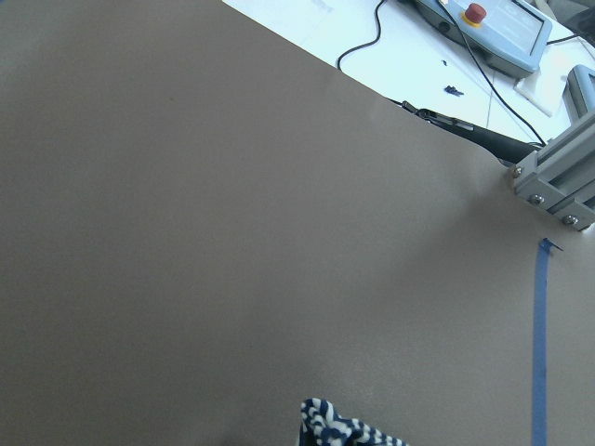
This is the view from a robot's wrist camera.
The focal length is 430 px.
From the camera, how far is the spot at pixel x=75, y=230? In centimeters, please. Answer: Roughly 20.5 cm
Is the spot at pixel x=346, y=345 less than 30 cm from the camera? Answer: Yes
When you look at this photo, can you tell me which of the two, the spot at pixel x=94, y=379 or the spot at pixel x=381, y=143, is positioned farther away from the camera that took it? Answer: The spot at pixel x=381, y=143
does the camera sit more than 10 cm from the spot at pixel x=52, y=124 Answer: Yes
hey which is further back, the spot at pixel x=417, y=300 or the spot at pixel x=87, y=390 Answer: The spot at pixel x=417, y=300
